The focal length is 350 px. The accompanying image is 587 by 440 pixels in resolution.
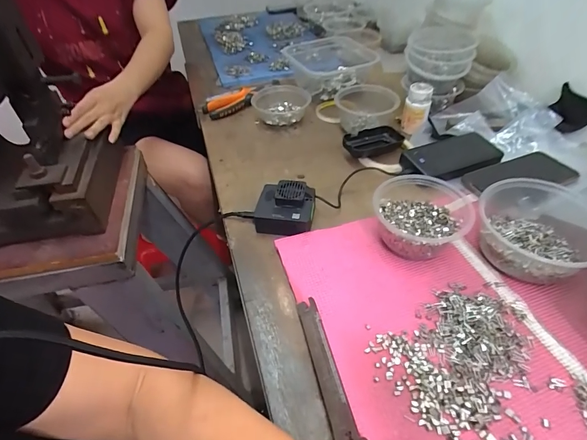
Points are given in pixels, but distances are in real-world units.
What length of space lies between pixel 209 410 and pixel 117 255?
1.116 ft

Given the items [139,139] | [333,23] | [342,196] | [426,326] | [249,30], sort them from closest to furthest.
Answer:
[426,326] < [342,196] < [139,139] < [333,23] < [249,30]

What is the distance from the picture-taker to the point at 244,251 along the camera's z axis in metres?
0.477

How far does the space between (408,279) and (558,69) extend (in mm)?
491

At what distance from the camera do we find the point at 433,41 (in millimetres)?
660

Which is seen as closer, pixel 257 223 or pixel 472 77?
pixel 257 223

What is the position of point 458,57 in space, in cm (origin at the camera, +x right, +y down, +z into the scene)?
(28.4, -27.9, 60.4)

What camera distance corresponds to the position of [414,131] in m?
0.653

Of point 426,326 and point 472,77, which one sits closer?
point 426,326

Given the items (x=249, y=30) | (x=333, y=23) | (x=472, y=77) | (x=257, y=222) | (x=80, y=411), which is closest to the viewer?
(x=80, y=411)

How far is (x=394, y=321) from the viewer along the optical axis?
0.381 metres

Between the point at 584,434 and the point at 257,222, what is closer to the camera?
the point at 584,434

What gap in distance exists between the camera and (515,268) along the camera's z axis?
399 millimetres

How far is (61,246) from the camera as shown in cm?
53.4

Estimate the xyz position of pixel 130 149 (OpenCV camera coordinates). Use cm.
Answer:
(-33.2, -14.3, 71.5)

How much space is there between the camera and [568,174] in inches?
21.39

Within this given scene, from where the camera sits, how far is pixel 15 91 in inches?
18.24

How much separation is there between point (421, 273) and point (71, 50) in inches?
34.01

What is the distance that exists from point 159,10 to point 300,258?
69.2 cm

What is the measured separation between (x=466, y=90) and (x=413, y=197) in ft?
1.062

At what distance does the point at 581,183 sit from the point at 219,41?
90.1 cm

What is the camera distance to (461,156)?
22.29 inches

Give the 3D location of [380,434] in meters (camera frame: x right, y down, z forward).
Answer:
(0.076, 0.188, 0.309)
